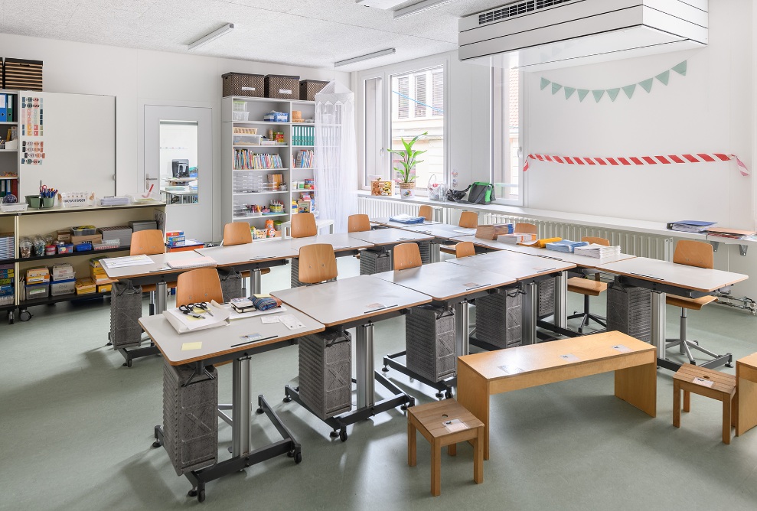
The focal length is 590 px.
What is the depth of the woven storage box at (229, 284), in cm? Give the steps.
Opposite edges: (221, 269), (226, 302)
True span ≈ 29.5 cm
Span in the image = √((226 - 221)² + (302 - 269)²) = 33 px
Distance = focal length · true span / span in the image = 590 · 29.5 / 33 = 527.4 cm
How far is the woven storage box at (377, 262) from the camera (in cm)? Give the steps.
Opposite edges: (359, 262), (391, 262)
True span ≈ 34.6 cm
Span in the image = 391 - 359 = 32 px
Distance = focal length · true span / span in the image = 590 · 34.6 / 32 = 637.9 cm
